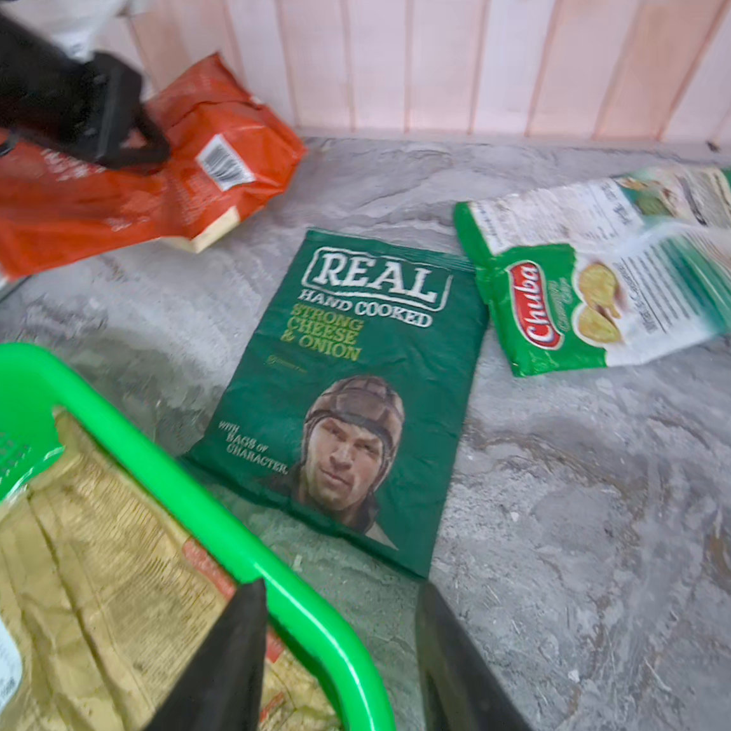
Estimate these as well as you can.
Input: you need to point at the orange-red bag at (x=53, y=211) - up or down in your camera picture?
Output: Up, in the image.
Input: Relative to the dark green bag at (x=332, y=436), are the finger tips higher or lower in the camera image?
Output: In the camera image, the finger tips appear lower than the dark green bag at (x=332, y=436).
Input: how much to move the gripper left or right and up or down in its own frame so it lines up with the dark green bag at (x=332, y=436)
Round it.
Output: The in-plane displacement from the gripper axis to the dark green bag at (x=332, y=436) amounts to 0.01 m to the left and 0.11 m down.
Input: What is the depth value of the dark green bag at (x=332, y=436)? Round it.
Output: The camera is 0.33 m from the dark green bag at (x=332, y=436).
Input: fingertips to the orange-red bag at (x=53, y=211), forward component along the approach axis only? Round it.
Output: Still 0.28 m.
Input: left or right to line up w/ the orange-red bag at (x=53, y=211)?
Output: Confirmed: left.
